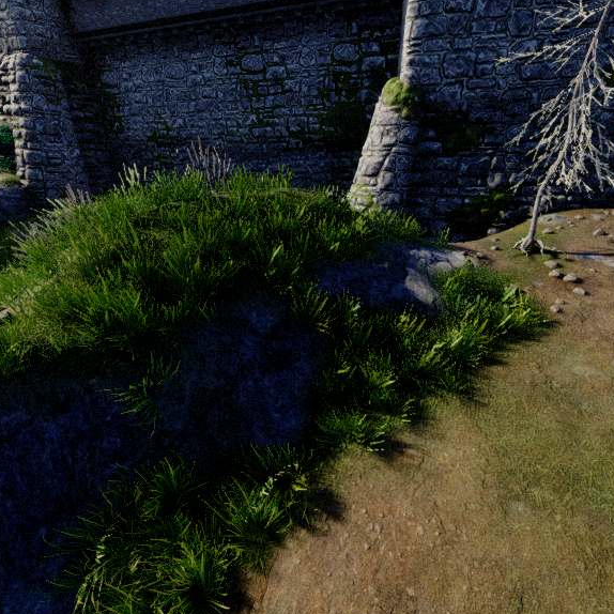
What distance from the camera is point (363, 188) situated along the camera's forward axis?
1397 cm

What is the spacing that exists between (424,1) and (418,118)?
138 inches

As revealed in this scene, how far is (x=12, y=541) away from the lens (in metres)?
4.23

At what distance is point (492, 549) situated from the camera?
4.23 metres

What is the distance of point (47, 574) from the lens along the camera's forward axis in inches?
167

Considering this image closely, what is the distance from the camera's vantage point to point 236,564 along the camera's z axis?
4.41 m

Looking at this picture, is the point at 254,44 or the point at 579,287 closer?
the point at 579,287

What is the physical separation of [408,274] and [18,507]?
8018mm

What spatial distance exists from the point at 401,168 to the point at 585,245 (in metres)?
6.56

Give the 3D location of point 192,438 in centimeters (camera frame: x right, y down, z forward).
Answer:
(-176, 200, 523)

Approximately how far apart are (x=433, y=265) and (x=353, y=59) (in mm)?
12849

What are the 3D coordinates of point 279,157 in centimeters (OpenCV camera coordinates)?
(-157, -846, 1921)

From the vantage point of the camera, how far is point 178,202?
802 centimetres

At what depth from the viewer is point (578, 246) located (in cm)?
1056

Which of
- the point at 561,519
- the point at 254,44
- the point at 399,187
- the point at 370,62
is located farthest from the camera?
the point at 254,44

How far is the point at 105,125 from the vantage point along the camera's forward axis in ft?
72.9

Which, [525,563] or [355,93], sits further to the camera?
[355,93]

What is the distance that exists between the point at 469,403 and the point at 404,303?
2.51 metres

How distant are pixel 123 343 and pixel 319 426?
3391mm

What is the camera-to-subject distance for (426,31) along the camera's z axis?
39.1 ft

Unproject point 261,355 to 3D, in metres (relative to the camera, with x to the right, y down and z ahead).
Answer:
(-0.81, 0.86, 6.07)

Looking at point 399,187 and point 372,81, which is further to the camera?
point 372,81

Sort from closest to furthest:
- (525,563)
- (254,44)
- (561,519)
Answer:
1. (525,563)
2. (561,519)
3. (254,44)
